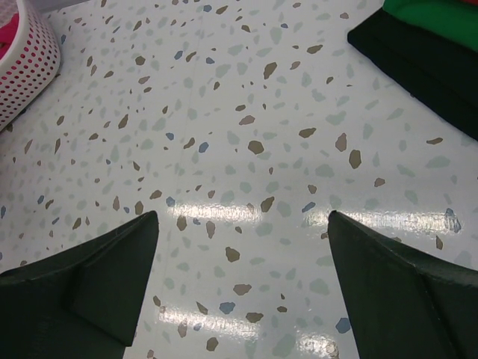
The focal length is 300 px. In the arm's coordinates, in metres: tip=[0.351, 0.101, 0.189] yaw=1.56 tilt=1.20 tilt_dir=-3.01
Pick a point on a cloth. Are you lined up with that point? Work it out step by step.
Cloth: pixel (437, 69)
Where the gripper would land if it went straight down: (304, 247)
Gap right in the picture ≈ 0.135 m
Gap up in the picture ≈ 0.145 m
Picture right, in the arm's axes = (cos(yaw), sin(yaw)) = (cos(1.56), sin(1.56)) = (0.011, 1.000)
Picture up, in the arm's axes = (-sin(yaw), cos(yaw)) = (-1.000, 0.011)
Move = gap right * picture right + gap up * picture up = 0.135 * (0.011, 1.000) + 0.145 * (-1.000, 0.011) = (-0.144, 0.137) m
Target = tip + move = (0.351, 0.101) + (-0.144, 0.137) = (0.207, 0.238) m
Length of the move = sqrt((-0.144)^2 + 0.137^2) = 0.199 m
Lined up (within 0.02 m)? 0.199 >= 0.02, so no
